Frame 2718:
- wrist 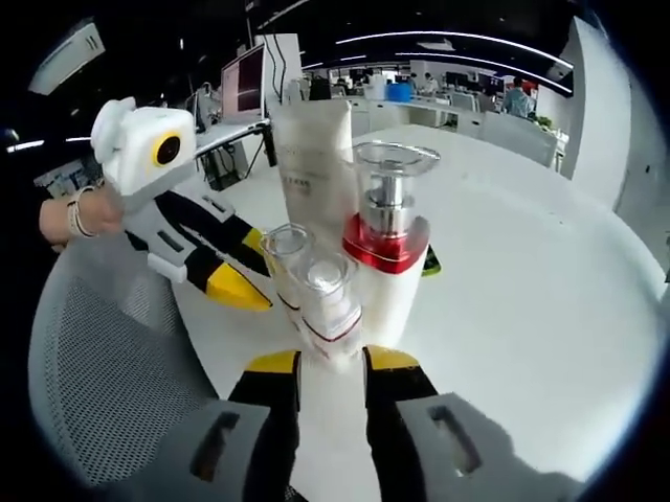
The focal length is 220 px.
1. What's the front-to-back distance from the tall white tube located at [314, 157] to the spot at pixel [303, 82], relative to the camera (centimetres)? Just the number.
279.2
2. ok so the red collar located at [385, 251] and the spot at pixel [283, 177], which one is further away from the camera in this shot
spot at pixel [283, 177]
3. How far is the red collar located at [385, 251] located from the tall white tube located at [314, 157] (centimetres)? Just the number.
5.7
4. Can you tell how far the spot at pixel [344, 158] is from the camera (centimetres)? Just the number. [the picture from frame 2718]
9.2
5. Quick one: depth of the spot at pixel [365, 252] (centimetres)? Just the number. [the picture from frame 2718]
9.5
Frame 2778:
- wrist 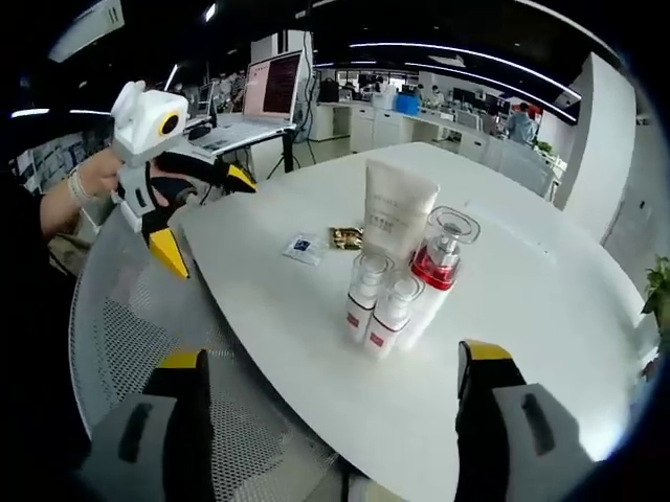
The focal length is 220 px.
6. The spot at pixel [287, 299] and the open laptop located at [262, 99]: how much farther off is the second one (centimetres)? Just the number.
29.8
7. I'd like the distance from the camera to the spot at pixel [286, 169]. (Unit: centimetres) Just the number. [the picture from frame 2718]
12.0
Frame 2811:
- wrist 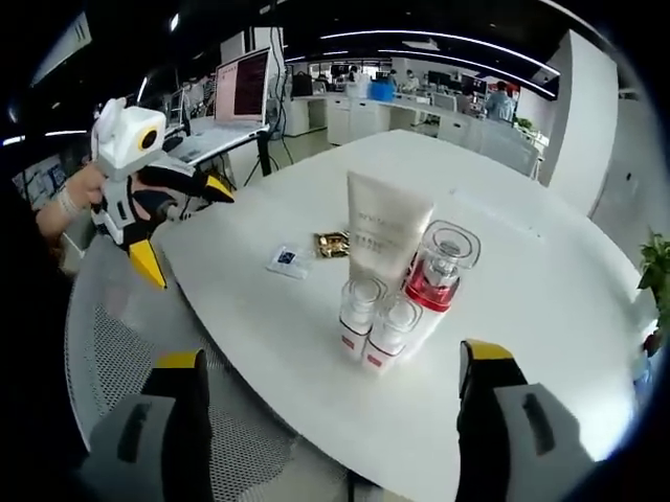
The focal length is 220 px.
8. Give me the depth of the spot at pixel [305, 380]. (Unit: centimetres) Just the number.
20.7
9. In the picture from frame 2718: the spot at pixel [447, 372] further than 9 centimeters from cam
yes
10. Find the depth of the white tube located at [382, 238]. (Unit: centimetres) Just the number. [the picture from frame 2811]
14.5
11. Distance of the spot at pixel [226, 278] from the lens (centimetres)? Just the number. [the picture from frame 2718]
13.5
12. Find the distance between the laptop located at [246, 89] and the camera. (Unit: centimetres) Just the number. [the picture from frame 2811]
46.8
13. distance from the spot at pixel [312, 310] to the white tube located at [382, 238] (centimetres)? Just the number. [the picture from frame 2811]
16.5
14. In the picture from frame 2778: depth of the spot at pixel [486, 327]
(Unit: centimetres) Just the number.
23.9
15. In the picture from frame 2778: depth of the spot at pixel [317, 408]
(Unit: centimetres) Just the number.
17.8
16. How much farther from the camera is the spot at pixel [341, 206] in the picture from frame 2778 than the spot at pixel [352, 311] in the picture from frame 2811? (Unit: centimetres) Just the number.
30.5
